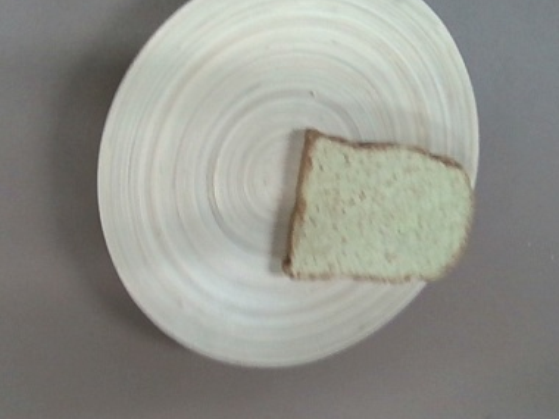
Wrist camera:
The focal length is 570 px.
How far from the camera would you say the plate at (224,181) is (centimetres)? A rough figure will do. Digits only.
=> 44
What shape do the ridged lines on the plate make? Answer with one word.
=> Circles
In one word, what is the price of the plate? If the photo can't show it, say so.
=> Unknown
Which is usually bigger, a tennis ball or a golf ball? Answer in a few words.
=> A tennis ball
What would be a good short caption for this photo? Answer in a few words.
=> Slice of bread on a plate
